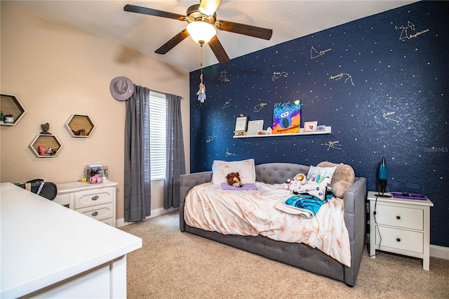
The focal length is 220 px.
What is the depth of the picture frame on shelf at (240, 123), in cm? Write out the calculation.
Endpoints: (240, 116), (240, 131)
True size ≈ 25.2 cm
Size in the image = 131 - 116 = 15 px
Depth = focal length × true size / size in the image = 220 × 25.2 / 15 = 369.6 cm
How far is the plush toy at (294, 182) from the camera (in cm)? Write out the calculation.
Endpoints: (285, 188), (305, 175)
True size ≈ 29.1 cm
Size in the image = √((305 - 285)² + (188 - 175)²) = 24 px
Depth = focal length × true size / size in the image = 220 × 29.1 / 24 = 266.8 cm
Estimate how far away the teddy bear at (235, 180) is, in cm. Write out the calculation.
Endpoints: (226, 176), (242, 186)
True size ≈ 26.7 cm
Size in the image = √((242 - 226)² + (186 - 176)²) = 19 px
Depth = focal length × true size / size in the image = 220 × 26.7 / 19 = 309.2 cm
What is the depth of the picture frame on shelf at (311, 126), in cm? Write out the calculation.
Endpoints: (303, 126), (317, 126)
True size ≈ 18.2 cm
Size in the image = 317 - 303 = 14 px
Depth = focal length × true size / size in the image = 220 × 18.2 / 14 = 286.0 cm
